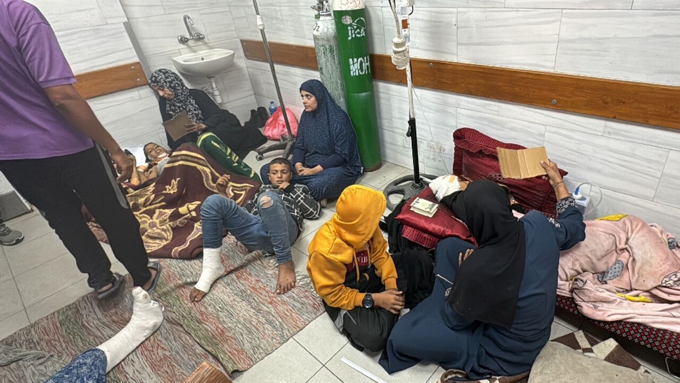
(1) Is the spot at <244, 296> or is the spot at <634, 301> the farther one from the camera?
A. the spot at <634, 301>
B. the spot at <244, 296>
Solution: B.
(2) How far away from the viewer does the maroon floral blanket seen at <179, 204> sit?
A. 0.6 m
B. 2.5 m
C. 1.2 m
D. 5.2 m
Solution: B.
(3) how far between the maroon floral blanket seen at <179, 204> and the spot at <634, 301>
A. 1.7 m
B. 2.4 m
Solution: B.
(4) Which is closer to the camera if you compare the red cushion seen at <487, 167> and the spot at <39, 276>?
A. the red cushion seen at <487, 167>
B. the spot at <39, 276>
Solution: B.
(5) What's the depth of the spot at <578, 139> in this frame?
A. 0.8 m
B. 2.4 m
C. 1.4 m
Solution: B.
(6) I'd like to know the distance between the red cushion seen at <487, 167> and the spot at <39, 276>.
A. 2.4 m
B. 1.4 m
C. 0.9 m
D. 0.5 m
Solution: A.
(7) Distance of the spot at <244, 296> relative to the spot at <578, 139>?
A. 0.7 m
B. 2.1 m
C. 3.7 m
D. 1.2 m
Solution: B.
